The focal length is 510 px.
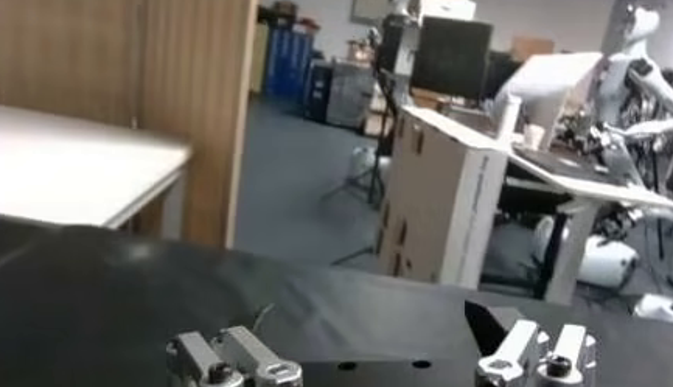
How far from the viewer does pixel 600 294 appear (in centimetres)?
280.4

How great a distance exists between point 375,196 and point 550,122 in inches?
63.09

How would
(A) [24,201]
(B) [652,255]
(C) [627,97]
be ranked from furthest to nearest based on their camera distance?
(B) [652,255] > (C) [627,97] > (A) [24,201]

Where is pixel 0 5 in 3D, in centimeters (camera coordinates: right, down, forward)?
(-82.9, -46.4, 127.8)

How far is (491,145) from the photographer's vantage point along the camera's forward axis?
1.271 m

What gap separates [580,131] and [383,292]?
2899 mm

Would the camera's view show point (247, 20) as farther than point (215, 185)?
No

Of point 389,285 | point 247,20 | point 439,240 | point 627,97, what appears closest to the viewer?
point 389,285

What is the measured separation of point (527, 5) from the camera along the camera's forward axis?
21.590 ft

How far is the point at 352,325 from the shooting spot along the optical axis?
1.725ft

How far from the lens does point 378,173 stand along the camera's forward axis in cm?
385.4

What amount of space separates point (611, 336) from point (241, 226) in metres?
2.505

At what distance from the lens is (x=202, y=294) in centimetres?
53.4

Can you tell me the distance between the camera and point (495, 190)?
49.82 inches

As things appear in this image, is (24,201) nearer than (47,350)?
No

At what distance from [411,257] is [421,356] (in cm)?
108.2

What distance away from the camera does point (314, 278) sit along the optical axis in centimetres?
60.9

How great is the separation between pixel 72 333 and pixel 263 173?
3596mm

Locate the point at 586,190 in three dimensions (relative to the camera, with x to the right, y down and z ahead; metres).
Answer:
(0.695, -0.008, 1.389)

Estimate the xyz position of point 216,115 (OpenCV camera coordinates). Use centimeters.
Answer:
(-26.1, -17.0, 112.5)

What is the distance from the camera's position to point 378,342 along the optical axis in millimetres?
502

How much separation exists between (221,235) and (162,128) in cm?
35.6

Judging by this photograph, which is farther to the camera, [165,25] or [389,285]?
[165,25]
